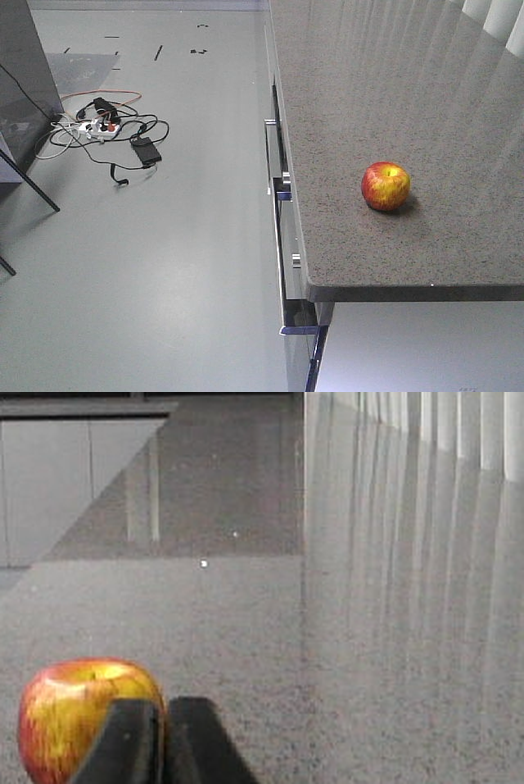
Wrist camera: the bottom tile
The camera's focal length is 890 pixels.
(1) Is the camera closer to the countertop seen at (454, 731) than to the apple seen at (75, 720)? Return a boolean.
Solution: False
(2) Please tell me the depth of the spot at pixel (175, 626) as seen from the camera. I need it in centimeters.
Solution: ~71.2 cm.
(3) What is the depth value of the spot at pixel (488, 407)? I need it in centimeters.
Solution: ~159.3 cm.
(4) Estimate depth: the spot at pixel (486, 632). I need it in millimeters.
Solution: ~703 mm.
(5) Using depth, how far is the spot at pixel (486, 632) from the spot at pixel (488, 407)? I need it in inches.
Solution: ~38.6 in.
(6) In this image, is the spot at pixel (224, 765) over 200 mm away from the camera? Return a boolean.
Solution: False
